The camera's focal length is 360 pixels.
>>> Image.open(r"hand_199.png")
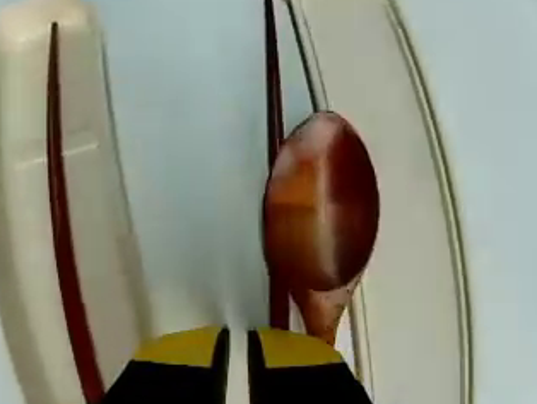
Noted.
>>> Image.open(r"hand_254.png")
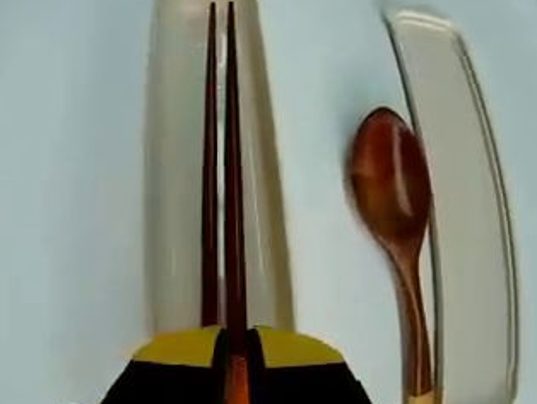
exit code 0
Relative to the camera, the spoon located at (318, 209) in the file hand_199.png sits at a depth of 0.113 m.
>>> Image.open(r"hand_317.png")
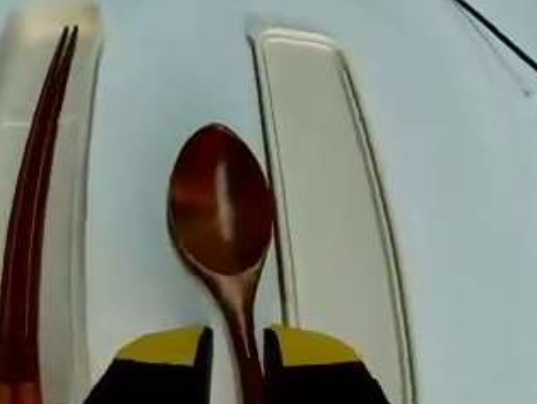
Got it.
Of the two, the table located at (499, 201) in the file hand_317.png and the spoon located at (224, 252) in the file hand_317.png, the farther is the table.
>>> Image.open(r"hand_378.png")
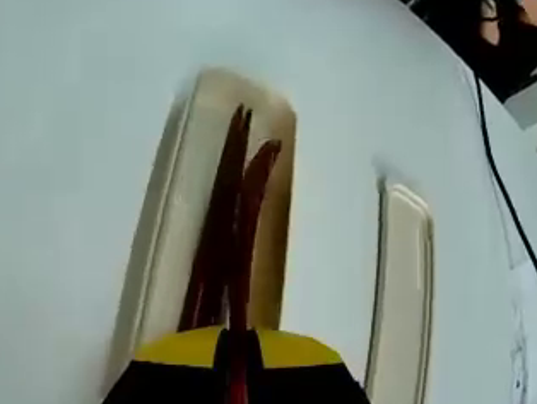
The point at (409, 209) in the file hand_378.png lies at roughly 0.244 m from the camera.
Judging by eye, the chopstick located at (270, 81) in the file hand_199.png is 0.140 m from the camera.
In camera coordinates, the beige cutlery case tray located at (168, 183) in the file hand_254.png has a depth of 0.150 m.
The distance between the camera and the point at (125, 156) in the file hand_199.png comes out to 0.128 m.
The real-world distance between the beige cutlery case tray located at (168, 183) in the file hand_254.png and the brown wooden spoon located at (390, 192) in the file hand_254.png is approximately 0.096 m.
